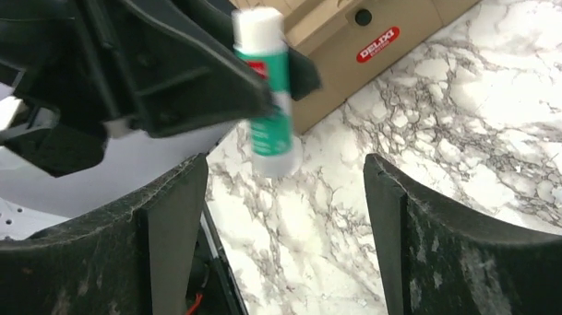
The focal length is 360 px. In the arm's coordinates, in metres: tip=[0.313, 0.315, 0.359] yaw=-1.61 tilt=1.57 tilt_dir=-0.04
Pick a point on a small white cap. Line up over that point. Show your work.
Small white cap: at (259, 33)
Going straight down, the gripper lands at: (473, 312)
Offset right in the image ≈ 0.016 m (measured in the arm's xy plane; from this camera angle, the point appears left of the landing spot)
Offset up in the image ≈ 0.030 m
Image right, in the arm's axes = (cos(yaw), sin(yaw)) = (cos(-1.61), sin(-1.61)) = (-0.039, -0.999)
Image up, in the arm's axes = (-sin(yaw), cos(yaw)) = (0.999, -0.039)
Move = offset right × image right + offset up × image up = 0.016 × (-0.039, -0.999) + 0.030 × (0.999, -0.039) = (0.029, -0.017) m
Target = tip + move = (0.313, 0.315) + (0.029, -0.017) = (0.342, 0.298) m
Length of the move = √(0.029² + (-0.017)²) = 0.034 m
Lined up before the move (within 0.02 m)? 0.034 ≥ 0.02, so no
